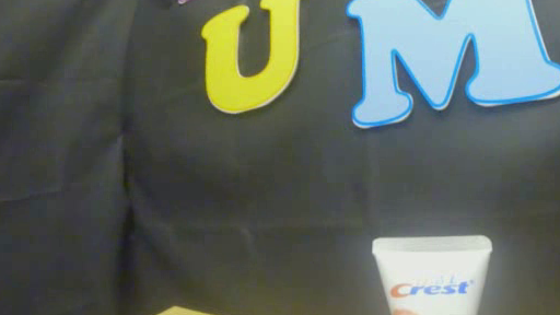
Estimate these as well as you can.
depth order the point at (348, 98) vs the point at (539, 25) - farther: the point at (348, 98)
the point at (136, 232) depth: 1.000 m
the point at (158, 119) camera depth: 0.963 m
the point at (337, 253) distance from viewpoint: 0.623 m
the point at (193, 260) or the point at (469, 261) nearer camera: the point at (469, 261)
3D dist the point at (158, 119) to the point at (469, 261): 0.969 m
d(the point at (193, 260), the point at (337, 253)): 0.420 m
